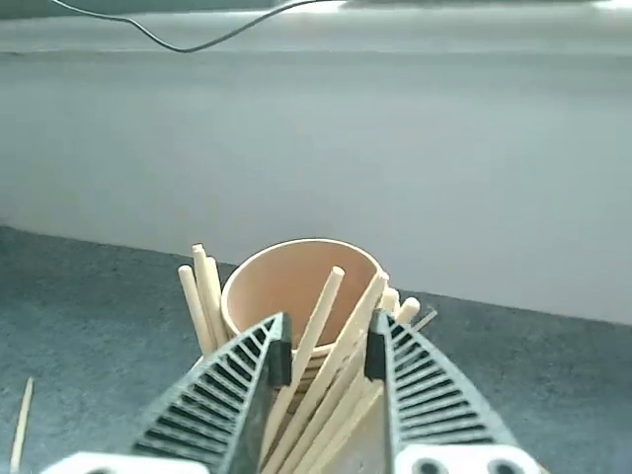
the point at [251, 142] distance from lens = 0.421 m
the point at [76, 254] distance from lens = 0.612 m
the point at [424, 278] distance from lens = 0.450 m
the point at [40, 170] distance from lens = 0.548 m
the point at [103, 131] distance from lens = 0.478 m
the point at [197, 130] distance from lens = 0.434 m
